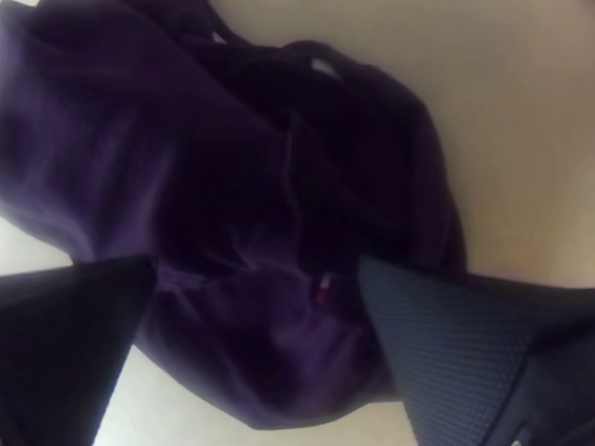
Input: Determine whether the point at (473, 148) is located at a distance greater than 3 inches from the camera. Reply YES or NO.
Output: YES.
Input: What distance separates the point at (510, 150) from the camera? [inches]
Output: 6.3 inches.
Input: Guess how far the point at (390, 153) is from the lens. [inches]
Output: 5.4 inches.
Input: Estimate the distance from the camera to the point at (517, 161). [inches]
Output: 6.3 inches.
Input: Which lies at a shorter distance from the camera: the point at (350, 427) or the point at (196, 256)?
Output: The point at (196, 256).
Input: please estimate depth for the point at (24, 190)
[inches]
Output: 5.1 inches.
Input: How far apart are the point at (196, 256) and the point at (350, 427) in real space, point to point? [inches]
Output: 5.2 inches.
